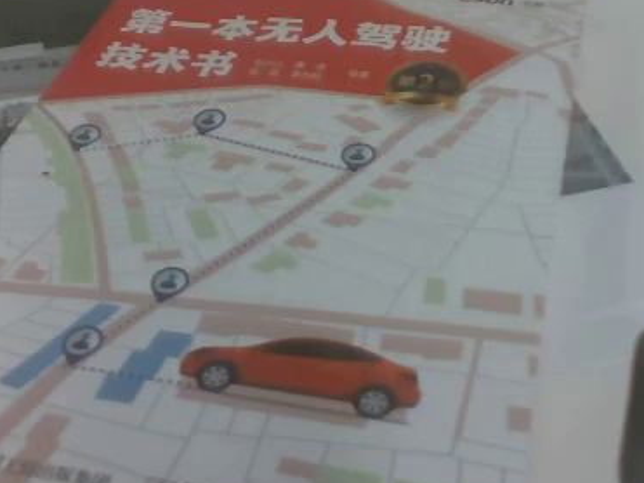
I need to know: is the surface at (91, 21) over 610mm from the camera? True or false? False.
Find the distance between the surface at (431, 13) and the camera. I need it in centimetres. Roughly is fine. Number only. 37
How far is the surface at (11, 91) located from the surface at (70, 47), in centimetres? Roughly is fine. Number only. 3
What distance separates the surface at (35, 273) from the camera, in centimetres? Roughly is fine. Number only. 30
